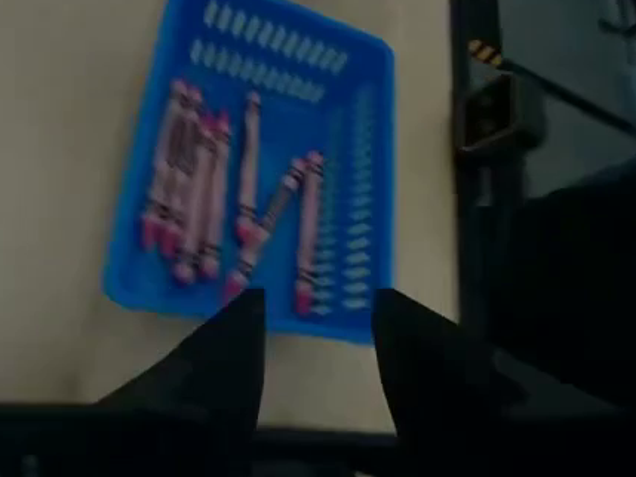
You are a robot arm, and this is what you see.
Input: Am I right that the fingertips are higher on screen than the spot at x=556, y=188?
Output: No.
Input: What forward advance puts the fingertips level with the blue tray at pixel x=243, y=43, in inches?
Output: Approx. 6.4 inches.
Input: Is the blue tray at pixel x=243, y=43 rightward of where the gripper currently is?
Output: no
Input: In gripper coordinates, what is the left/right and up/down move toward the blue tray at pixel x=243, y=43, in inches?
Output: 1.1 inches to the left; 2.4 inches up.
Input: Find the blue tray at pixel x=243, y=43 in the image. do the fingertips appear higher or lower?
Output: Lower.
